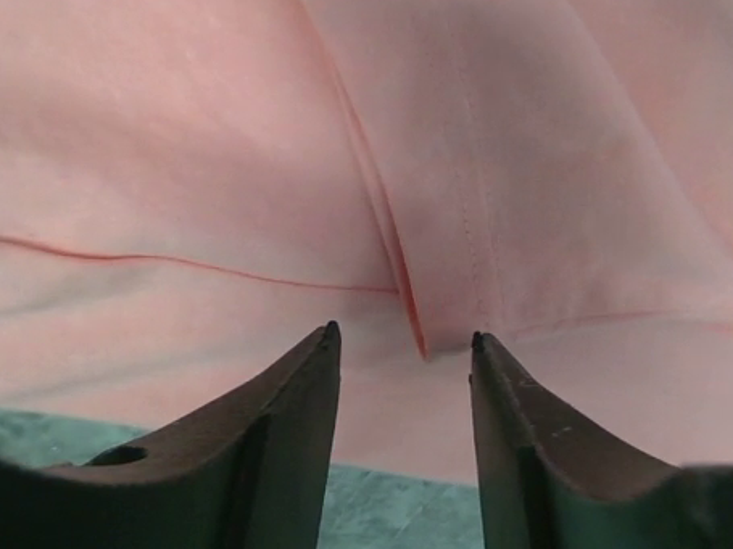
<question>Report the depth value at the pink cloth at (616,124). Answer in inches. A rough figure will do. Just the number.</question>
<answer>6</answer>
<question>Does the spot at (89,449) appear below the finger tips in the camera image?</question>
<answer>yes</answer>
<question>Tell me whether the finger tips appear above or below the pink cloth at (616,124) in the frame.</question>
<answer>below</answer>
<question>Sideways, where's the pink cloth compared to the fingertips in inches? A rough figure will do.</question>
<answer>right 2</answer>
